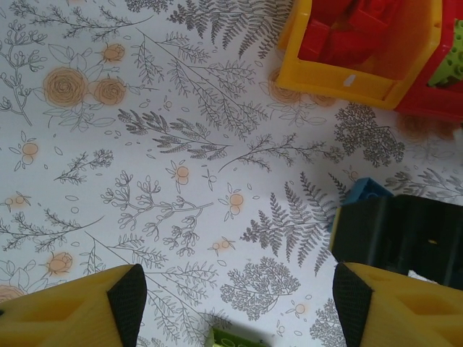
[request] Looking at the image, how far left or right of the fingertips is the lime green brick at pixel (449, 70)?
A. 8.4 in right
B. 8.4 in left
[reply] A. 8.4 in right
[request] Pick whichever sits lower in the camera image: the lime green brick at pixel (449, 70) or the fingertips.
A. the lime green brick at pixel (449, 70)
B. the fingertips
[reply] B. the fingertips
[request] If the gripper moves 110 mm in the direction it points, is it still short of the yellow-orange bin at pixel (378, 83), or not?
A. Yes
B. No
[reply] A. Yes
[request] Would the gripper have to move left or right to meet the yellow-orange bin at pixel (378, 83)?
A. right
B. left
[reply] A. right
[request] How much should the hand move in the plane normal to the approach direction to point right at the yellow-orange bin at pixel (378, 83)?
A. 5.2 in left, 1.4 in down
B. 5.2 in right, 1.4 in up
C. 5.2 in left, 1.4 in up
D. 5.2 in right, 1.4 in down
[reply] B. 5.2 in right, 1.4 in up
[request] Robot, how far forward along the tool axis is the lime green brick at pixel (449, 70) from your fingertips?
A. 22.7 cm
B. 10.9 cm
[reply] A. 22.7 cm
